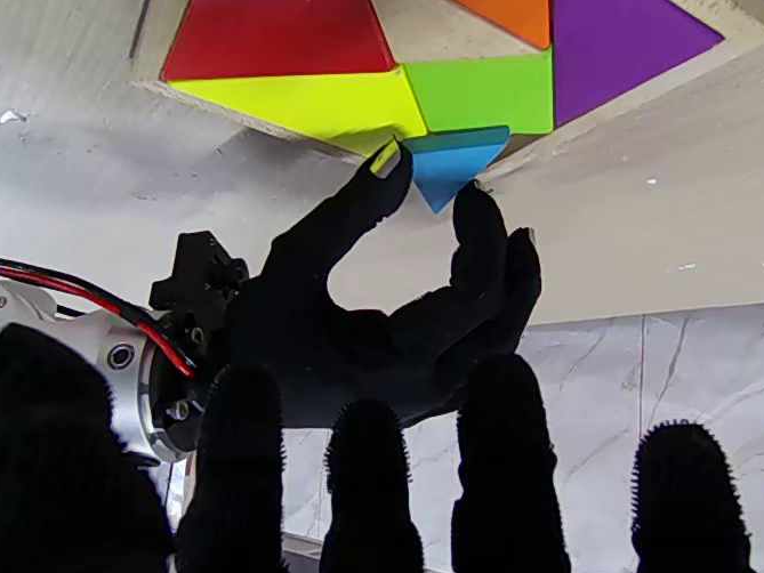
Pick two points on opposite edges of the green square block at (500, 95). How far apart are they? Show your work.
Actual size: about 4.8 cm
Edges: (418, 104), (551, 91)
Apparent size = sqrt((551 - 418)^2 + (104 - 91)^2) = 134 px
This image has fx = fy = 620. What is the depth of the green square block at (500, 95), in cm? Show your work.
Depth = focal length * actual size / apparent size = 620 * 4.8 / 134 = 22.2 cm
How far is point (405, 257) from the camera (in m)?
0.46
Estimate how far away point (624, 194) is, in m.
0.32
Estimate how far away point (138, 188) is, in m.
0.39
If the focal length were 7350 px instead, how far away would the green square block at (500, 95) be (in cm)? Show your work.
Depth = focal length * actual size / apparent size = 7350 * 4.8 / 134 = 263.3 cm
